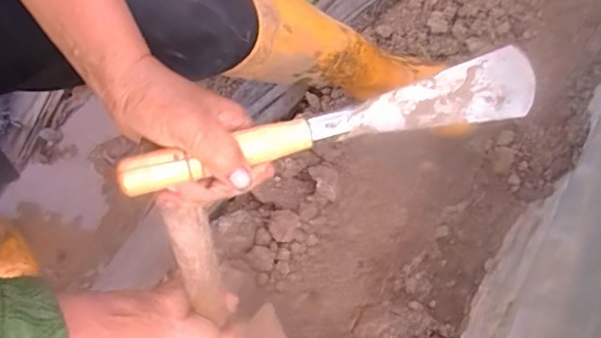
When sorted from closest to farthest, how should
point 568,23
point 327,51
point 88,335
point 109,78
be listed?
point 109,78, point 88,335, point 327,51, point 568,23

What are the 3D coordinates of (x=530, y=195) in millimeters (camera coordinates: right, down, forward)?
(307, 35, 703)

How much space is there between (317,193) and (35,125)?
2.346 feet

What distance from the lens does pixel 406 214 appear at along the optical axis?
73.5cm

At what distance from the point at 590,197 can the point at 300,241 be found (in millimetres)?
357

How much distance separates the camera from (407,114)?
0.375 m

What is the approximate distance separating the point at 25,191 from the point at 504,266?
3.118 feet

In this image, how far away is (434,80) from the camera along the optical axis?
1.234ft

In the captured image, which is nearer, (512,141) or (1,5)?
(1,5)

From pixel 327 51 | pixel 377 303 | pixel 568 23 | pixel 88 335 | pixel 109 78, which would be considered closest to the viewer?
pixel 109 78

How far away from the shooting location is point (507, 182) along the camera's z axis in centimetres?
70.5

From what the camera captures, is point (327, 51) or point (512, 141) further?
point (512, 141)

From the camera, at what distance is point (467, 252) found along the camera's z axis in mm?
701

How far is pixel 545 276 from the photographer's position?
1.842 ft

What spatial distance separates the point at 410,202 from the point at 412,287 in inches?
4.68

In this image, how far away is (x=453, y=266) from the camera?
0.695m

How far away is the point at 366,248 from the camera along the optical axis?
73.6 cm

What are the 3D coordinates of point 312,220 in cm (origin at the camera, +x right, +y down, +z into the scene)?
(1.7, 7.1, 73.4)

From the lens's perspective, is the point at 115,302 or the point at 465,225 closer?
the point at 115,302

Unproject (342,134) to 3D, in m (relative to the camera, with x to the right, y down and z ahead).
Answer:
(0.028, -0.023, 0.348)

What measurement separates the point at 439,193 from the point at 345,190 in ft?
0.429

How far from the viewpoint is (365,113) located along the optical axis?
1.207 feet
